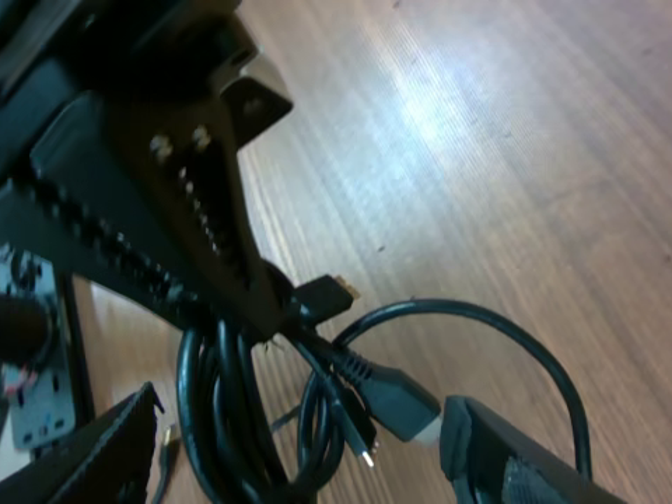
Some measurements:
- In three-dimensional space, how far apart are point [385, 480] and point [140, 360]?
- About 22.8 cm
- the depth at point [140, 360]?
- About 38.9 cm
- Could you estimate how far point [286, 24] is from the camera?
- About 44.3 cm
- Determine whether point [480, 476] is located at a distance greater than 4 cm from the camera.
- Yes
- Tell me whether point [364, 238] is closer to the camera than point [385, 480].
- No
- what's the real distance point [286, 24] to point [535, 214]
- About 29.6 cm
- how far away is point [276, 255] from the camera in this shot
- About 38.1 cm
